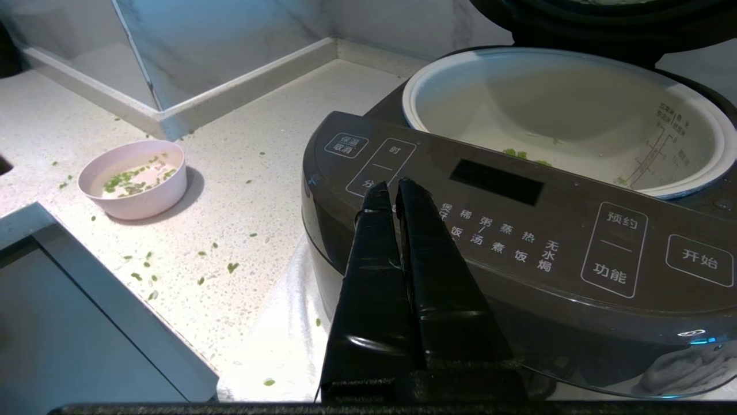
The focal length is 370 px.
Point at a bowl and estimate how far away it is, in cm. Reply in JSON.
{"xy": [131, 180], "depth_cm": 44.5}
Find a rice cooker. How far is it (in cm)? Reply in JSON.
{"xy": [566, 146], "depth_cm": 37.0}
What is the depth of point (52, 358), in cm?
58.0
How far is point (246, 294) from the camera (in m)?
0.34
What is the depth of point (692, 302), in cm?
12.4
